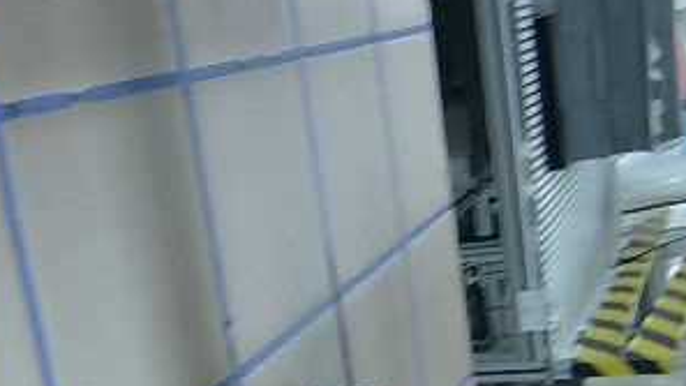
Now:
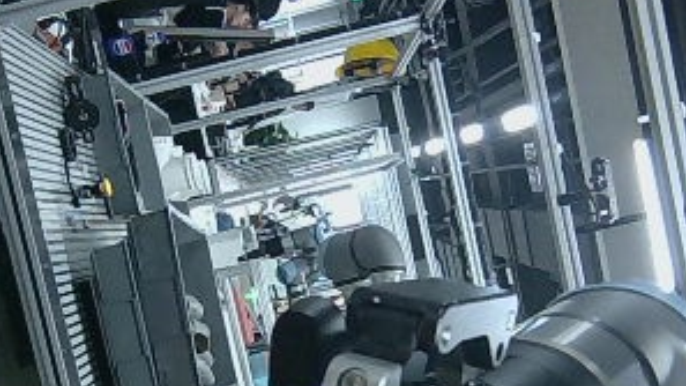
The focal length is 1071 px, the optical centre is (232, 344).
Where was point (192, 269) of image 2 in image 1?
[655, 8]
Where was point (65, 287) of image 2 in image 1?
[525, 22]
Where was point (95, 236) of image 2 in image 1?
out of view
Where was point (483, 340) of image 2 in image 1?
moved
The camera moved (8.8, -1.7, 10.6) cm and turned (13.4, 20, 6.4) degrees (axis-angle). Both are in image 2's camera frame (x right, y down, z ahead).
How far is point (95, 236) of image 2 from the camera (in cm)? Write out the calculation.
Match in image 1: out of view, so can't triangulate
Depth: about 237.6 cm
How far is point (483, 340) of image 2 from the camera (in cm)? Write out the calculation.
Match in image 1: it moved, so can't triangulate
Depth: about 33.6 cm
